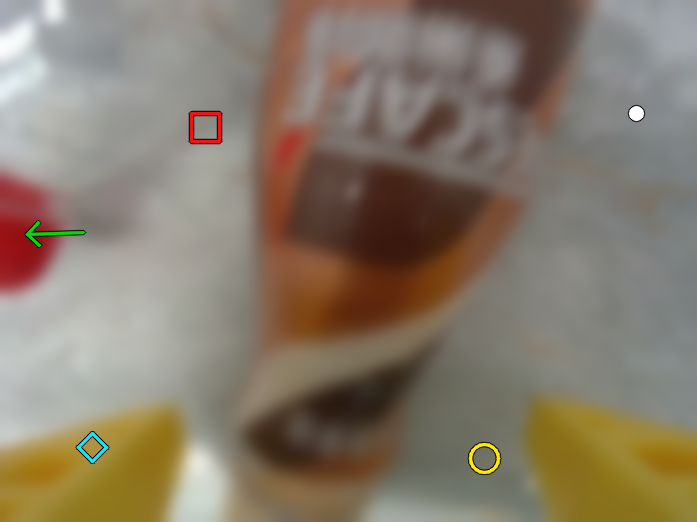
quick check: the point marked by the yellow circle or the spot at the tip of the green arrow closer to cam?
the spot at the tip of the green arrow
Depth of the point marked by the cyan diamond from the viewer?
2.8 in
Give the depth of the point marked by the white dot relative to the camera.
4.5 in
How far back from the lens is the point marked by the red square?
4.8 in
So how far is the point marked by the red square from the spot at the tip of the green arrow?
2.1 in
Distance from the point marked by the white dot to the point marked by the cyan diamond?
5.8 in
